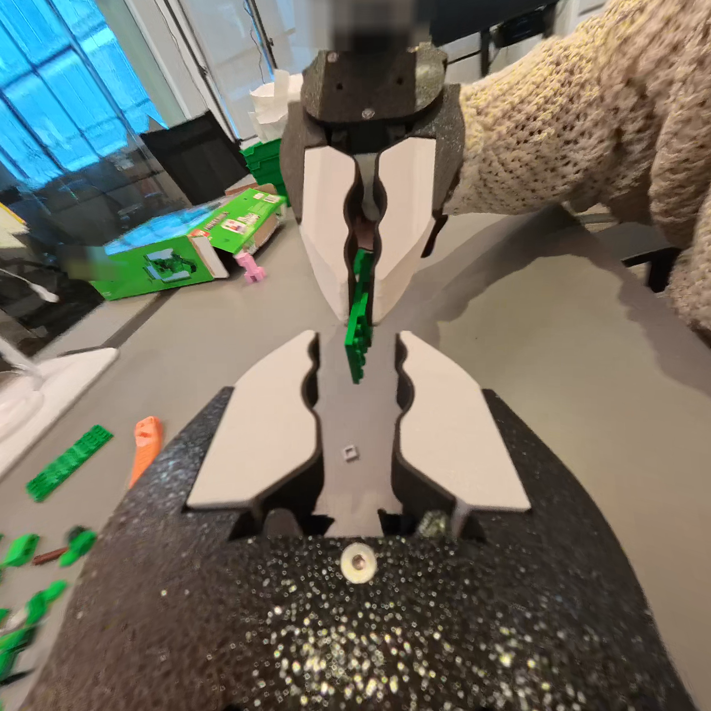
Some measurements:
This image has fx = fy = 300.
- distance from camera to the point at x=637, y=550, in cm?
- Approx. 12 cm.
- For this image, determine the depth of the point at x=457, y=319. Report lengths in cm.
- Approx. 25 cm.
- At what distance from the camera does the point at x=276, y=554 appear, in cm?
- Approx. 5 cm.
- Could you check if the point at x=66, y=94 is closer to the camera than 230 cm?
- Nope.
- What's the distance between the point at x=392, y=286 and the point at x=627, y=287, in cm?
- Approx. 20 cm.
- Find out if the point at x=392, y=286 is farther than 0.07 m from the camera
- Yep.
